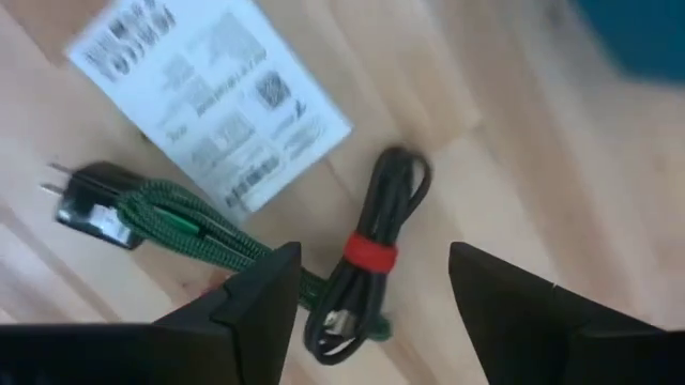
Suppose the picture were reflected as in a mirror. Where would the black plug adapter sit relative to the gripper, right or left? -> Right.
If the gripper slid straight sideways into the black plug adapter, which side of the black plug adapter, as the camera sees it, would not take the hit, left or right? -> Left.
